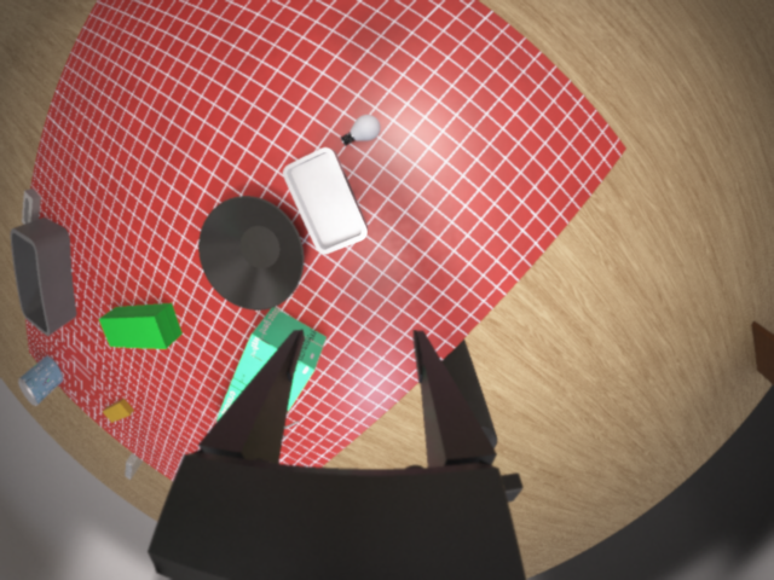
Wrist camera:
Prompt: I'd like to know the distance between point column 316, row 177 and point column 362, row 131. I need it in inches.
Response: 3

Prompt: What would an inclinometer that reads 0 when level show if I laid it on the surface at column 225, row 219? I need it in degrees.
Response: 42

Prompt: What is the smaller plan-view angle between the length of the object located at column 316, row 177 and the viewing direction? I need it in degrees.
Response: 26

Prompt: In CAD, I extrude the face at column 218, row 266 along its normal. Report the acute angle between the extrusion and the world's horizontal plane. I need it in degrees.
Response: 47

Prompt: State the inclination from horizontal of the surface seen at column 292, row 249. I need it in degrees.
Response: 42

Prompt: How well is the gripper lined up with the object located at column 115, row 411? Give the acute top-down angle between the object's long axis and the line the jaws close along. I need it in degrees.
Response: 27

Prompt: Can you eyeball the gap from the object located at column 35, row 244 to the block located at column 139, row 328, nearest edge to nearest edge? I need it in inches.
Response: 5

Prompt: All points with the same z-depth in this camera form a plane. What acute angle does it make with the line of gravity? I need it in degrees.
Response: 67

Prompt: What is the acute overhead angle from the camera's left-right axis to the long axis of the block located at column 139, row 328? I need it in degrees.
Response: 5

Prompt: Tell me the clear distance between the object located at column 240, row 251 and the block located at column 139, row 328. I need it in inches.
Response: 4

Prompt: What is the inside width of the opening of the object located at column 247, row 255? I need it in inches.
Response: 5

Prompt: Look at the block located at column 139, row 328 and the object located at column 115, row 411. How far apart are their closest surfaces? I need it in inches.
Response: 7

